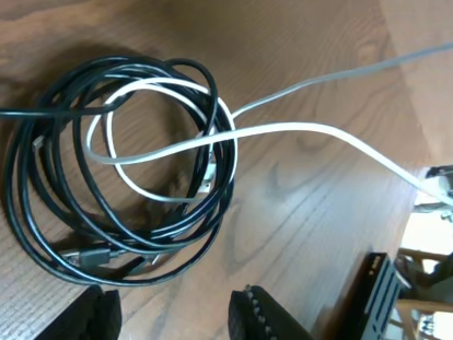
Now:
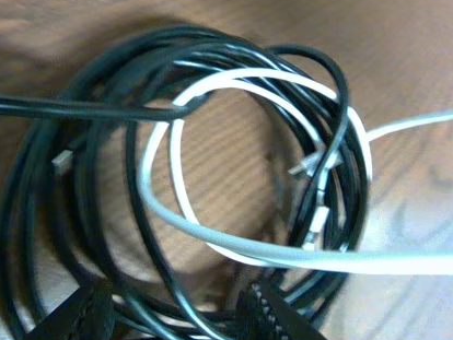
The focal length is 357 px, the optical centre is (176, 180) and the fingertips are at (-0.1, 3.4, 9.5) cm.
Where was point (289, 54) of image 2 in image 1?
[181, 64]
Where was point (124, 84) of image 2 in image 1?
[72, 94]
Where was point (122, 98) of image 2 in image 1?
[70, 104]
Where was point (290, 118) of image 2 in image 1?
[186, 106]
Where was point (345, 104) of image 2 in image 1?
[215, 96]
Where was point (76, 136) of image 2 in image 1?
[45, 128]
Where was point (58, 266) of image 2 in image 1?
[40, 202]
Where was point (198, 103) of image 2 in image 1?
[122, 101]
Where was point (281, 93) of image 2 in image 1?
[177, 91]
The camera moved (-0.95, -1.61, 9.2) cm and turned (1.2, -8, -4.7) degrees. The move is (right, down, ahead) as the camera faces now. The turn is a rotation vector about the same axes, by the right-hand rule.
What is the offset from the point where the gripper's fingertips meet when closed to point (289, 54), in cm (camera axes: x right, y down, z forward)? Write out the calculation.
In image 1: (181, 64)
Lens distortion: small
Corrected for the turn = (181, 64) rotated by (-1.2, 8, 4.7) degrees = (240, 74)
Disparity in x = 240 - 289 = -49 px
Pixels from centre = 240 - 176 = 64 px
Depth = (focal length * move right - pixels from centre * move ahead) / disparity = (357 * (-0.95) - 64 * 9.2) / (-49) = (-339.15 - 588.8) / (-49) = -927.95 / (-49) = 18.9 cm
Right of the camera = (x - centre x) * depth / focal length = (289 - 176) * 18.9 / 357 = 6.0 cm
Down from the camera = (y - centre y) * depth / focal length = (54 - 180) * 18.9 / 357 = -6.7 cm
From the fingertips = (right, down, depth) - fingertips = (6.0, -6.7, 18.9) - (-0.1, 3.4, 9.5) = (6.1, -10.1, 9.4) cm
Between the fingers? no
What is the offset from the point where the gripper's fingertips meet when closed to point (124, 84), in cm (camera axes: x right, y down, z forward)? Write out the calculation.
In image 1: (72, 94)
Lens distortion: small, but there's too little parallax to triangulate reliably
Depth ≈ 12.4 cm
Right of the camera = (x - centre x) * depth / focal length = (124 - 176) * 12.4 / 357 = -1.8 cm
Down from the camera = (y - centre y) * depth / focal length = (84 - 180) * 12.4 / 357 = -3.3 cm
From the fingertips = (right, down, depth) - fingertips = (-1.8, -3.3, 12.4) - (-0.1, 3.4, 9.5) = (-1.7, -6.7, 2.9) cm
Between the fingers? no
